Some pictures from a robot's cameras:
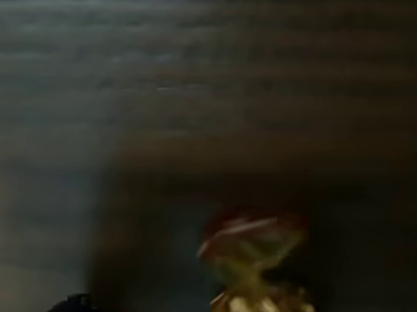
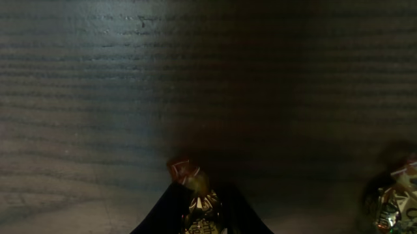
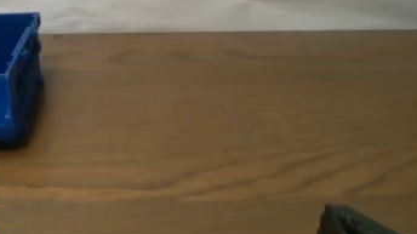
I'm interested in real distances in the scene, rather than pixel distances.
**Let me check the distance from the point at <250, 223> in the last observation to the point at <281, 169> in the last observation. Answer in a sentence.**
Between the point at <250, 223> in the last observation and the point at <281, 169> in the last observation, the distance is 0.073 metres.

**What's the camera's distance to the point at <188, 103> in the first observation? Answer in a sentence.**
The scene depth at the point at <188, 103> in the first observation is 0.081 metres.

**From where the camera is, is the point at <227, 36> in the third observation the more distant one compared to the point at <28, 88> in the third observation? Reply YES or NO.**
YES

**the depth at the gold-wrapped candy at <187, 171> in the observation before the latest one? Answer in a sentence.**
The gold-wrapped candy at <187, 171> in the observation before the latest one sits 0.083 metres from the camera.

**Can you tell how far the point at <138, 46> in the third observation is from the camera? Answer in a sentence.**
The scene depth at the point at <138, 46> in the third observation is 0.554 metres.

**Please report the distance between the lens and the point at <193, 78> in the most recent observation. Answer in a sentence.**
The distance from the camera to the point at <193, 78> in the most recent observation is 0.496 metres.

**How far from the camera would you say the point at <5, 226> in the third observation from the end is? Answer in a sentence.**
The estimated depth of the point at <5, 226> in the third observation from the end from the camera is 0.095 metres.

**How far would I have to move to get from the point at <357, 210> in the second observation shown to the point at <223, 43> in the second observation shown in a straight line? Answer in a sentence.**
The 3D distance between the point at <357, 210> in the second observation shown and the point at <223, 43> in the second observation shown comes to 0.097 metres.

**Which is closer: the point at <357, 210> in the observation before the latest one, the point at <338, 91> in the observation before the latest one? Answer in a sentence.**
Of the point at <357, 210> in the observation before the latest one and the point at <338, 91> in the observation before the latest one, the shallower in depth is the point at <338, 91> in the observation before the latest one.

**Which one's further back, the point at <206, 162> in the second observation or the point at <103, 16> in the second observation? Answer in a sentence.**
Checking the point at <206, 162> in the second observation against the point at <103, 16> in the second observation, the farther from the camera turns out to be the point at <206, 162> in the second observation.

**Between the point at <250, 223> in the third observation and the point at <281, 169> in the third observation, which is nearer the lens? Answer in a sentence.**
Of the two, the point at <281, 169> in the third observation and the point at <250, 223> in the third observation, the one nearest the camera is the point at <250, 223> in the third observation.

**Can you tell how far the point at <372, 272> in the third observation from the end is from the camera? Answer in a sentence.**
The scene depth at the point at <372, 272> in the third observation from the end is 0.091 metres.

